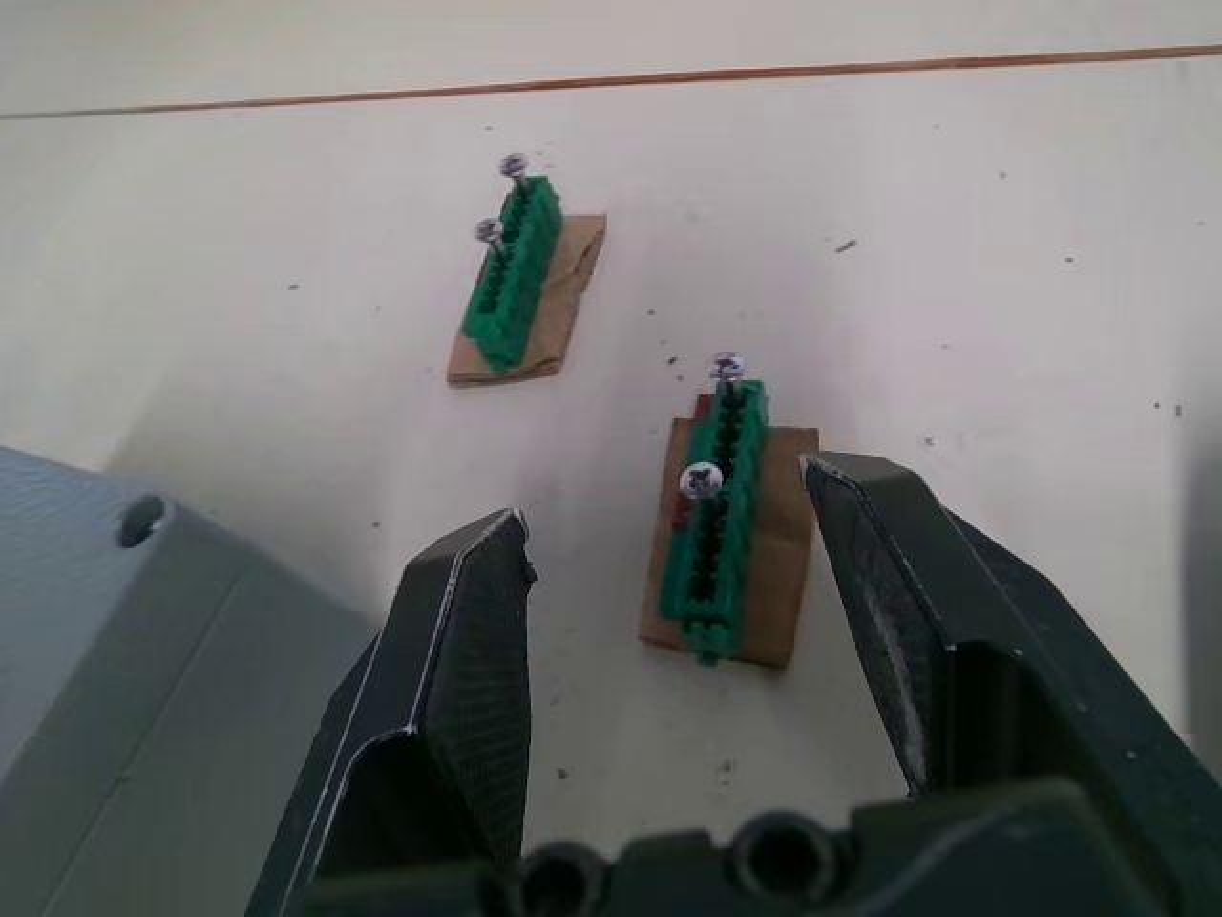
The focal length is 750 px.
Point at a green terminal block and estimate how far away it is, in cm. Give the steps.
Location: (711, 530)
Endpoints: (696, 657), (729, 382)
Apparent span = √((729 - 696)² + (657 - 382)²) = 277 px
Real span ≈ 4.6 cm
Depth = focal length × real span / apparent span = 750 × 4.6 / 277 = 12.5 cm
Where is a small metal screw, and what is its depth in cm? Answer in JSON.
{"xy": [701, 478], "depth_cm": 11.5}
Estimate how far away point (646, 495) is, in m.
0.136
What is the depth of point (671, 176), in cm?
17.8
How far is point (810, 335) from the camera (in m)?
0.148
